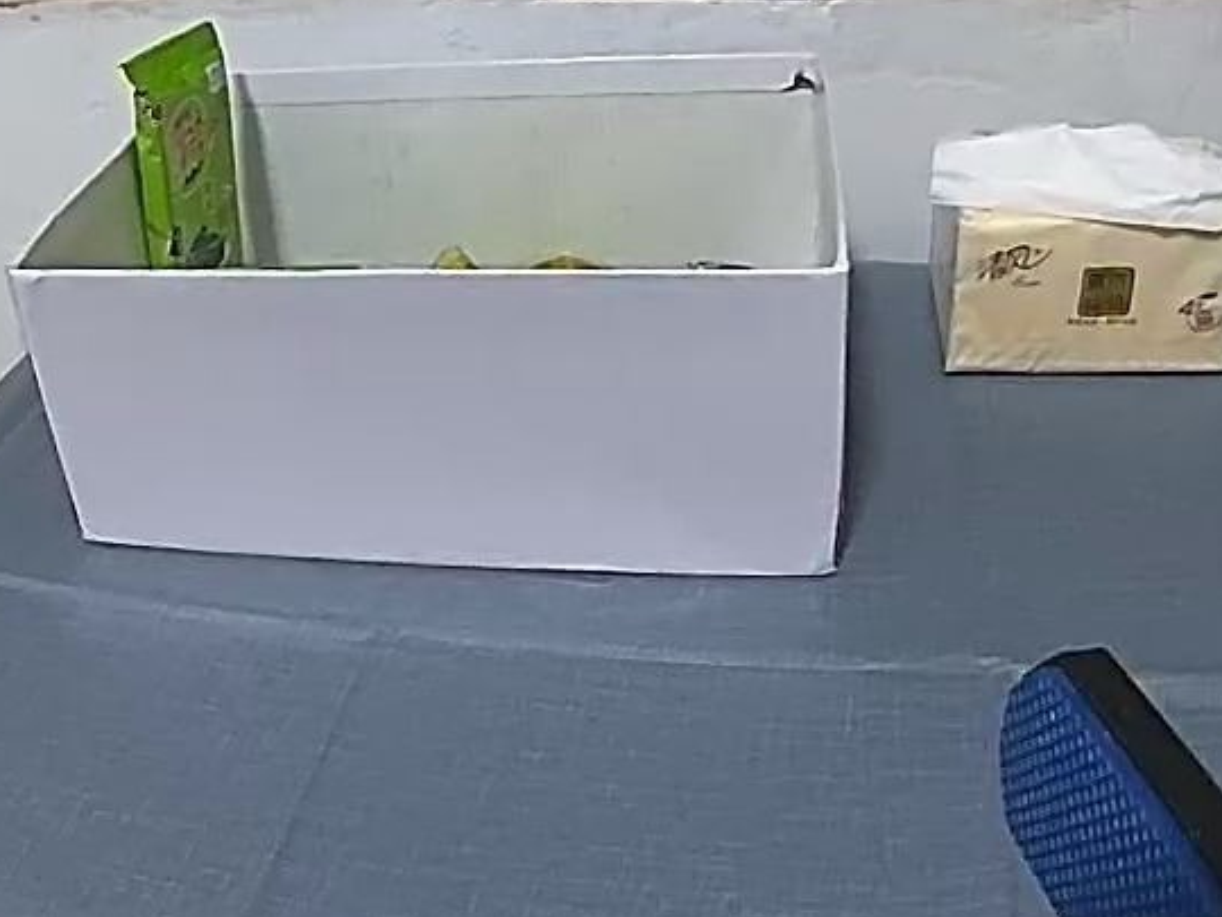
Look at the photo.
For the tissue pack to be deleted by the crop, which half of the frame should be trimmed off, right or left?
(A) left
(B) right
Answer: B
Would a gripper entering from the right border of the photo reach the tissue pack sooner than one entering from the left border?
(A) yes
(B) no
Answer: A
